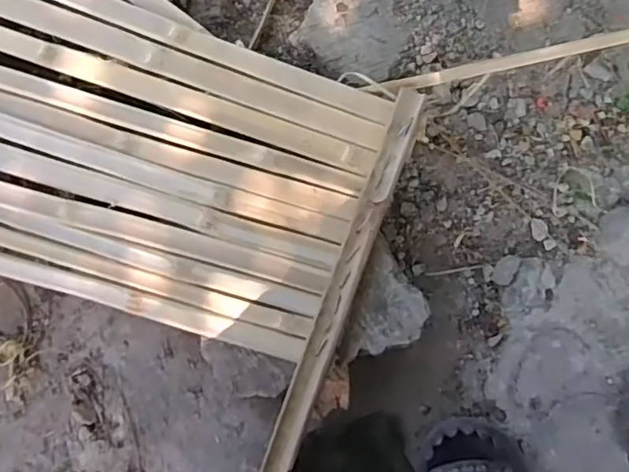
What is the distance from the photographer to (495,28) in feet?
2.424

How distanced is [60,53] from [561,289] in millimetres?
687

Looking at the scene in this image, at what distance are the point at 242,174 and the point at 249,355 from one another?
212 millimetres

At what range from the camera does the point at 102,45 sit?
68.5 cm

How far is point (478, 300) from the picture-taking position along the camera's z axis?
2.411ft

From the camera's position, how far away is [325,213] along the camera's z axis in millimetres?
676

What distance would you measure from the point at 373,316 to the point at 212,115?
1.011 ft

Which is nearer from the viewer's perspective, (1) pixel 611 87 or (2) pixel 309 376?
(2) pixel 309 376

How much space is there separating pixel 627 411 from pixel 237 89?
617 millimetres

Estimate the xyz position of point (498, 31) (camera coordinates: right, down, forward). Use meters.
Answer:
(0.255, -0.283, 0.739)

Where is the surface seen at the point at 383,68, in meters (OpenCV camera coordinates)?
(0.094, -0.226, 0.736)

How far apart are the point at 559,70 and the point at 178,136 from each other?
0.512 m

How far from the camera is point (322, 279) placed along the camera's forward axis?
67.8 cm

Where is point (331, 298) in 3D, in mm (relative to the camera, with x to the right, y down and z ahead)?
(22, 68, 668)

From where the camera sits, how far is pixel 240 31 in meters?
0.755

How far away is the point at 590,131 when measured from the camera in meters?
0.738

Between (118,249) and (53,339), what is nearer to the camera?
(118,249)

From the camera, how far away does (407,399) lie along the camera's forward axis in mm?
751

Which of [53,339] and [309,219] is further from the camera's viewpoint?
[53,339]

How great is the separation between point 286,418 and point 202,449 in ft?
0.457

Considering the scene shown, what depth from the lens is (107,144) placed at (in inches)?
26.83
